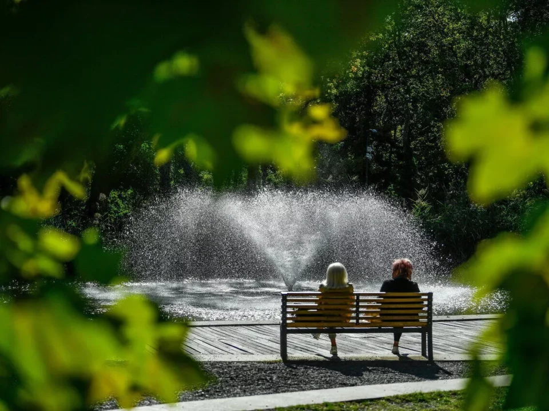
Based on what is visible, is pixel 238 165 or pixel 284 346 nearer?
pixel 238 165

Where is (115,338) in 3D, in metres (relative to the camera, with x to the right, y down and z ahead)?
(-0.18, 0.15, 1.55)

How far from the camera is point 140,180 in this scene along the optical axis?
2486 mm

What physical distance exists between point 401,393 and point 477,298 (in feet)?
32.0

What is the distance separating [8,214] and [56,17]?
1.84ft

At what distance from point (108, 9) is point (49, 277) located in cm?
58

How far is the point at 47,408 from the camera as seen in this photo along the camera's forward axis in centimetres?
149

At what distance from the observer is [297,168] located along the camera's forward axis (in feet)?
5.39

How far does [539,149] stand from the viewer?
1152mm

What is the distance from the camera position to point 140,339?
1.65m

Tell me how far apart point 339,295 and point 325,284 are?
0.84 m

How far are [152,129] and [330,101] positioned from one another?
65 centimetres

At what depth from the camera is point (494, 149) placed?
114 centimetres

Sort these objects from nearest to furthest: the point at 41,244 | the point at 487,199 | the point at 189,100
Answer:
the point at 487,199 → the point at 189,100 → the point at 41,244

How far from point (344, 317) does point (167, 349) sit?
1250 centimetres

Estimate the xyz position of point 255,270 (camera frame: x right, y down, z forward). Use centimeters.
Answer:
(-56, 189, 3897)

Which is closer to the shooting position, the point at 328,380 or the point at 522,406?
the point at 522,406

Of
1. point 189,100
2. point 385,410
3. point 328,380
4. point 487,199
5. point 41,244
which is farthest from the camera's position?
point 328,380

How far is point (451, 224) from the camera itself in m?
39.0

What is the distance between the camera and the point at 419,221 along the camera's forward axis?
1607 inches

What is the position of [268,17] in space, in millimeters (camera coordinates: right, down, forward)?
(-6, -192, 1365)

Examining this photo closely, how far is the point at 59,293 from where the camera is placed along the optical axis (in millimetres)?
1547

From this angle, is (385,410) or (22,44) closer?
(22,44)
